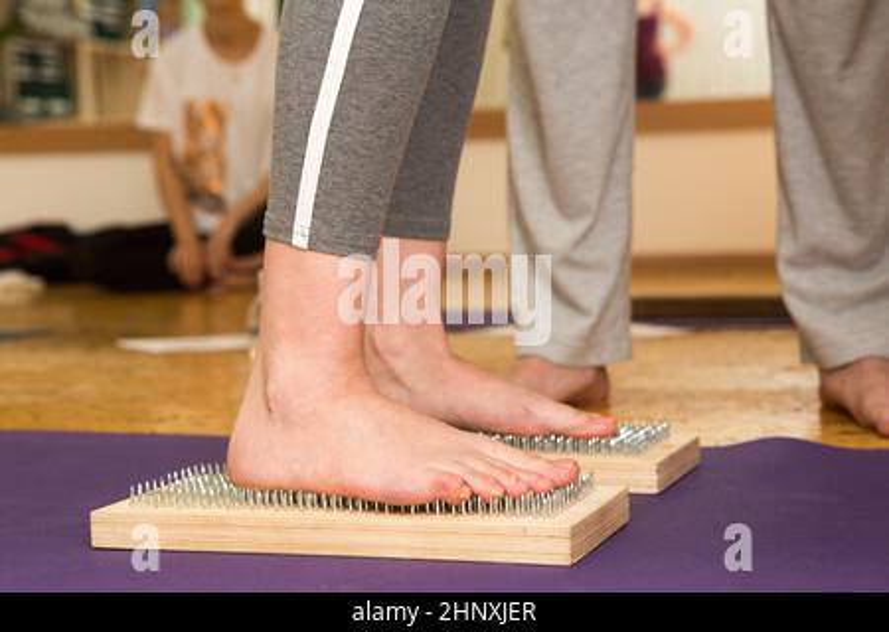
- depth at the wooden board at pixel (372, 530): 1.85m.
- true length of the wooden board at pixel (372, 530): 0.41m.
